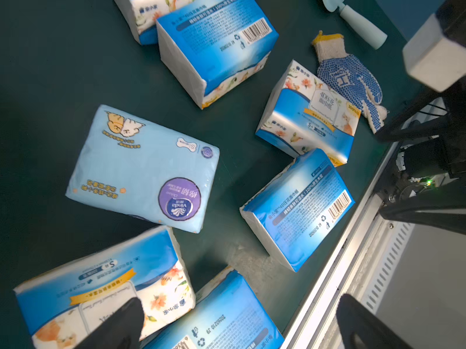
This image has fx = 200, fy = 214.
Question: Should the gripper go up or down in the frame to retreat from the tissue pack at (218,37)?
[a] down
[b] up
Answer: a

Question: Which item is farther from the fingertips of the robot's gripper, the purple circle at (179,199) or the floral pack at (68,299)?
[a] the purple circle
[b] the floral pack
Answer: b

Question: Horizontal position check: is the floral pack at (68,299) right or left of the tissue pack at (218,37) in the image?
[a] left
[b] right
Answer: a

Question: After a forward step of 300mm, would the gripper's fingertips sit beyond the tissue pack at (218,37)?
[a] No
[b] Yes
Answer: b

